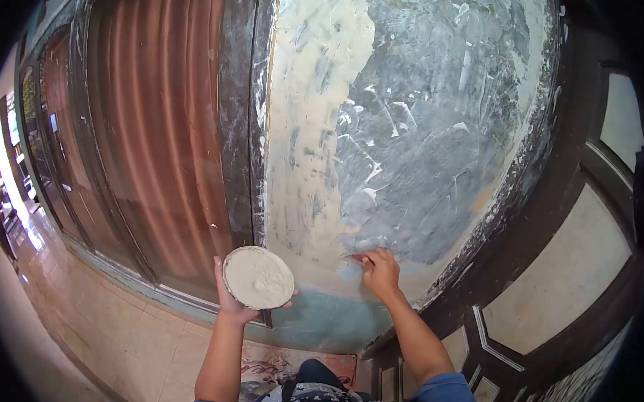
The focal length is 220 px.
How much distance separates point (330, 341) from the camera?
3.552 ft

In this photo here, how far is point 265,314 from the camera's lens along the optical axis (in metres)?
0.922

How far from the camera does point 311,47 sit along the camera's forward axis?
0.314 meters

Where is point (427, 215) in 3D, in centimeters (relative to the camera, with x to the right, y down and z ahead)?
(26.5, 3.5, 51.0)

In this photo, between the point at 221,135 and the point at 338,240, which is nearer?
the point at 221,135

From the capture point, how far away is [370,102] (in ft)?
1.210

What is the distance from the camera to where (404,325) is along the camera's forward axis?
0.406 meters

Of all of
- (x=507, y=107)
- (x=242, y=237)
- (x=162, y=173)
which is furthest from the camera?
(x=162, y=173)

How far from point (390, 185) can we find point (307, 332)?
93.8 centimetres

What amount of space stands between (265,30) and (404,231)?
55.3 cm

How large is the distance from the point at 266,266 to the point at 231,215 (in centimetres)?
20.3

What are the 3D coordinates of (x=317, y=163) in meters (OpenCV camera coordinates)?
(-0.009, -0.077, 0.452)

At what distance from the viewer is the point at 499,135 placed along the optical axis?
361mm

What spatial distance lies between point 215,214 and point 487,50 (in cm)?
113.6

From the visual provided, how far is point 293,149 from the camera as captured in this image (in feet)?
1.434

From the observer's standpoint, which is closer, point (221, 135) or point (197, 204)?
point (221, 135)

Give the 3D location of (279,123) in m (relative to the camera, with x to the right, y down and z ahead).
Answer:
(-0.082, -0.152, 0.406)

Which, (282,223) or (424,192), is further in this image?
(282,223)

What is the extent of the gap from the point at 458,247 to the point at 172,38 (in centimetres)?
110.0

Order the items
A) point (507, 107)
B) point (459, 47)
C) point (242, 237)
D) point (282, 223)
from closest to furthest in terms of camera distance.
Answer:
point (459, 47)
point (507, 107)
point (282, 223)
point (242, 237)

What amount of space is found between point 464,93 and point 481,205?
30.5 centimetres

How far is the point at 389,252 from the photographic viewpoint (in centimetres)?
54.6

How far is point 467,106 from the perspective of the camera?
1.119 ft
